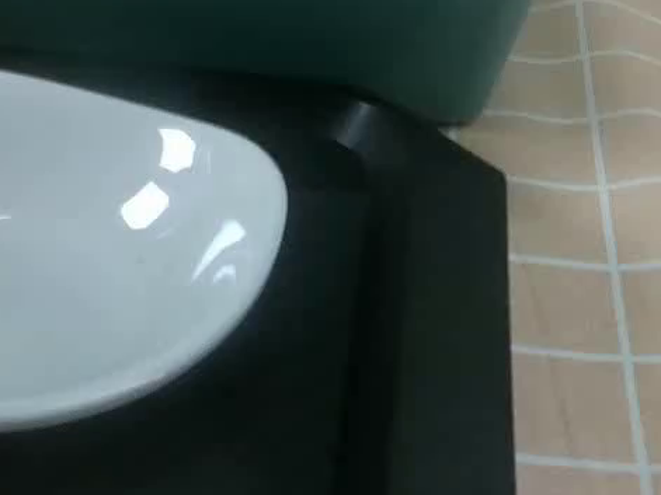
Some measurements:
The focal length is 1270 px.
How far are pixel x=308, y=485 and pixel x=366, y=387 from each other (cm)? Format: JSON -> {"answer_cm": 3}
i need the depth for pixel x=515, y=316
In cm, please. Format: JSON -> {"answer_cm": 34}
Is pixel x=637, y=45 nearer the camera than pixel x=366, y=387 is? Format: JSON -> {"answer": false}
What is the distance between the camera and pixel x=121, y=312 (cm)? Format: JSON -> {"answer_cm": 32}
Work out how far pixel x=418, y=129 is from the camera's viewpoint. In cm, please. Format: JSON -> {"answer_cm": 38}
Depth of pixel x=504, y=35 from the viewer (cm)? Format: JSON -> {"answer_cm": 39}
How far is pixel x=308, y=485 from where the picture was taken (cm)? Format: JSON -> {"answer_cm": 29}
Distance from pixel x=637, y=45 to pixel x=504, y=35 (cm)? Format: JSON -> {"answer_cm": 10}
